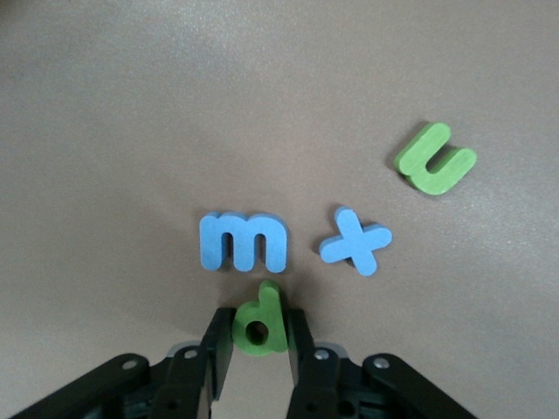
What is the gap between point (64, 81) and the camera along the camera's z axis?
0.139 m

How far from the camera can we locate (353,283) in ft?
0.493

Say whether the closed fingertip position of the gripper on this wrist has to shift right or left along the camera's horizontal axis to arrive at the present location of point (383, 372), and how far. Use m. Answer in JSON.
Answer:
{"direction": "right", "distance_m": 0.042}

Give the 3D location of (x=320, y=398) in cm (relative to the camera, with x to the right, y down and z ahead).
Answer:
(1.0, 4.9, 8.8)

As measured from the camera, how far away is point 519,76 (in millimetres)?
131

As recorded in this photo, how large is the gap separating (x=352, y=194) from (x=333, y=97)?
0.040m

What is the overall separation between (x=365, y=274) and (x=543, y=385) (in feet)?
0.337

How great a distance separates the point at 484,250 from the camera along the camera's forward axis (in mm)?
145

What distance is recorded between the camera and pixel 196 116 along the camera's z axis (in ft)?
0.457

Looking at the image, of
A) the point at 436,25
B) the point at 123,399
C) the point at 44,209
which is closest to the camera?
the point at 123,399

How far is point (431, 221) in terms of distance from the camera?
0.471 feet

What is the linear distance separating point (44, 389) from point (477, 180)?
0.226m

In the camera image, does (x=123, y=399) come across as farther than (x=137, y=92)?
No

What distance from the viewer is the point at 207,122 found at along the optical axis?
140 millimetres

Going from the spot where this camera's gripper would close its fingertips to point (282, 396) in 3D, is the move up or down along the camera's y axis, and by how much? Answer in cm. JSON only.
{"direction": "down", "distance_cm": 2.7}

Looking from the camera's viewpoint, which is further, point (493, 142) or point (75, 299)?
point (75, 299)

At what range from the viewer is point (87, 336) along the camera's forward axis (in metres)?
0.161

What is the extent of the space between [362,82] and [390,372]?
4.17 inches

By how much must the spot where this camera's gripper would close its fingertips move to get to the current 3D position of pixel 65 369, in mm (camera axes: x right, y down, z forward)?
(-96, 15, 1)

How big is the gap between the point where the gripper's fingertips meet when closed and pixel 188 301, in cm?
4.0

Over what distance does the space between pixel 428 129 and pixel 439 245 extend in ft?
0.165

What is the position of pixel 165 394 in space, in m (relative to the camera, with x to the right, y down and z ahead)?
(-0.031, 0.048, 0.089)

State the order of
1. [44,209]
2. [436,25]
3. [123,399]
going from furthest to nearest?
[44,209] → [436,25] → [123,399]

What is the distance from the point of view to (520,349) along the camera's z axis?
153 mm

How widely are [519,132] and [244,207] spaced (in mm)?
116

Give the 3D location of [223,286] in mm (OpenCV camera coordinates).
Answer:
(-27, 33, 153)
